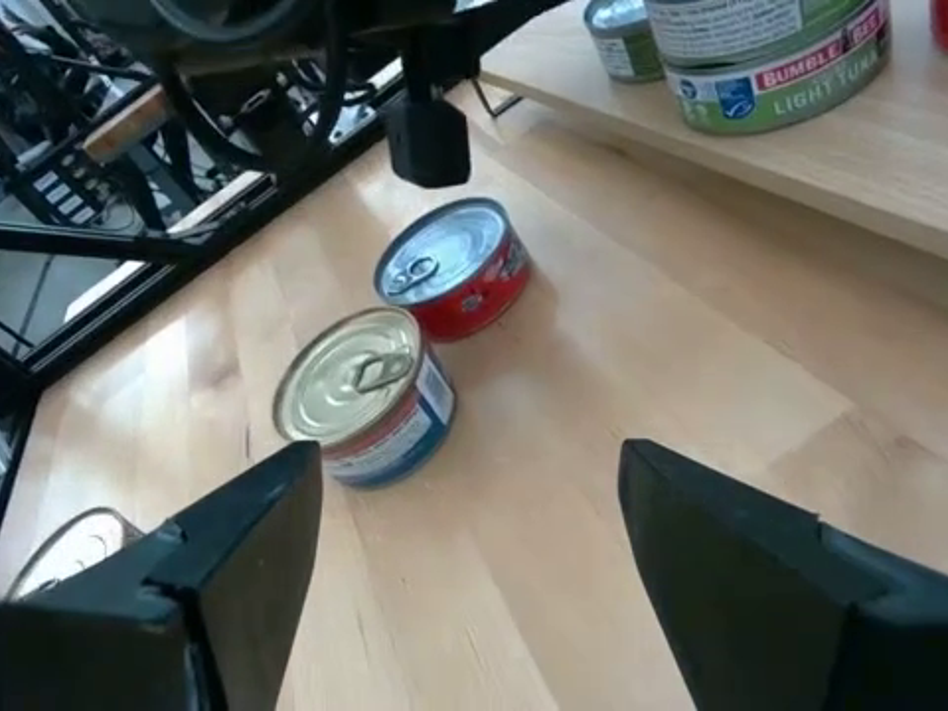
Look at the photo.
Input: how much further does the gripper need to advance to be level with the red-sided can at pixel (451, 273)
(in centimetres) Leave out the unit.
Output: 23.7
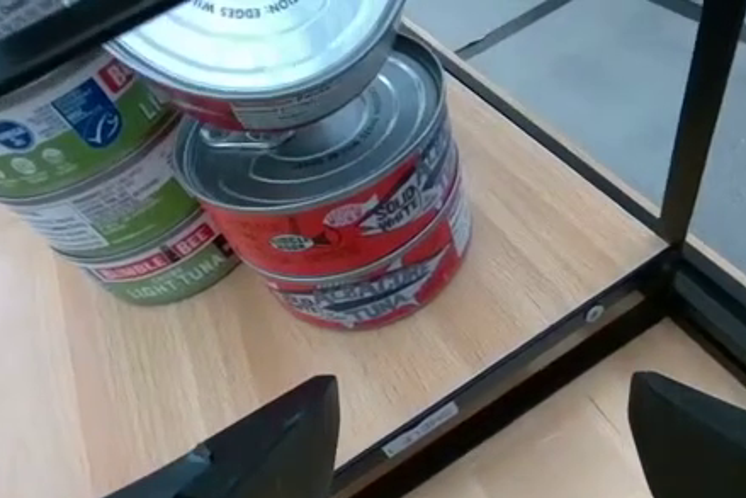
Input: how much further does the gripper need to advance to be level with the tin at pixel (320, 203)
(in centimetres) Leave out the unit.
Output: 5.9
